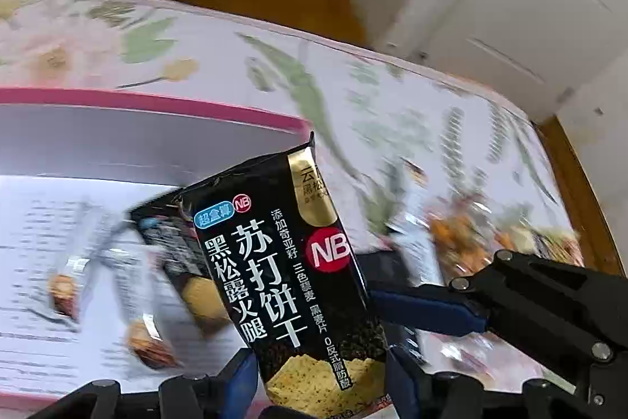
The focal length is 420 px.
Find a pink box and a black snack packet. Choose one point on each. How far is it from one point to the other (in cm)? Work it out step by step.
Pink box: pixel (5, 157), depth ≈ 27.6 cm
Black snack packet: pixel (274, 243), depth ≈ 15.6 cm
Gap in the image plane ≈ 26.4 cm
Depth gap = 27.6 − 15.6 = 12.0 cm
Total distance = √(gap in the image plane² + depth gap²) = √(26.4² + 12.0²) = 29.0 cm
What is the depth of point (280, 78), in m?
0.480
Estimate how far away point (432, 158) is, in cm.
52.4
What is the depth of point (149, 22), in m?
0.446
